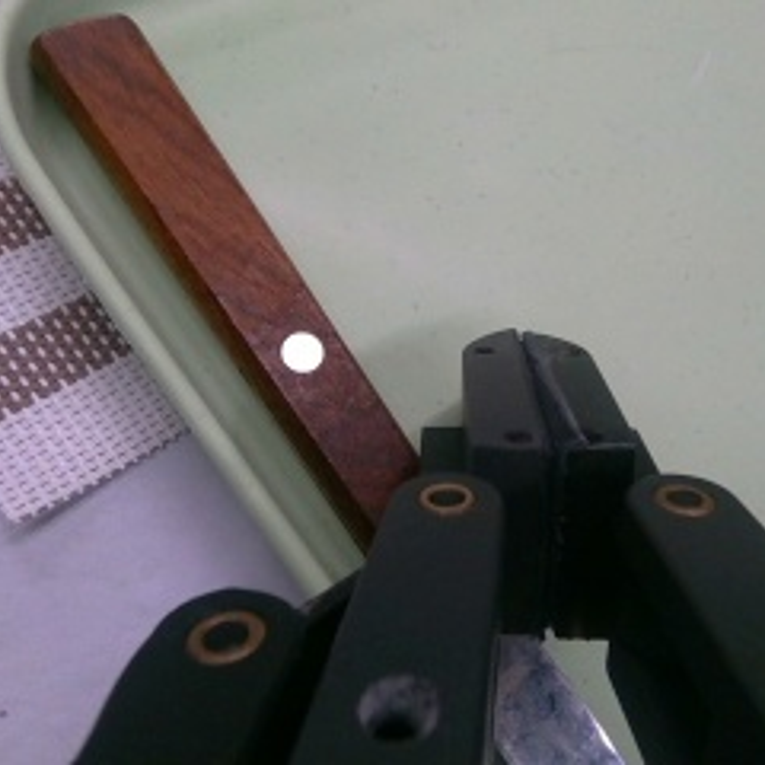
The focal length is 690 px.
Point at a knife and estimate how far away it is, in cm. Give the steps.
Position in the image: (237, 288)
Endpoints: (196, 296), (275, 242)
Apparent size = sqrt((275 - 196)^2 + (296 - 242)^2) = 96 px
Actual size: about 1.4 cm
Distance from the camera = focal length * actual size / apparent size = 690 * 1.4 / 96 = 10.1 cm
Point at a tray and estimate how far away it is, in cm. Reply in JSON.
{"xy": [760, 205], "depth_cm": 15.1}
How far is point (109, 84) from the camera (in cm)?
10.1
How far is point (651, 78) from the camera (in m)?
0.154
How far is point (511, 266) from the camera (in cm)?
12.5
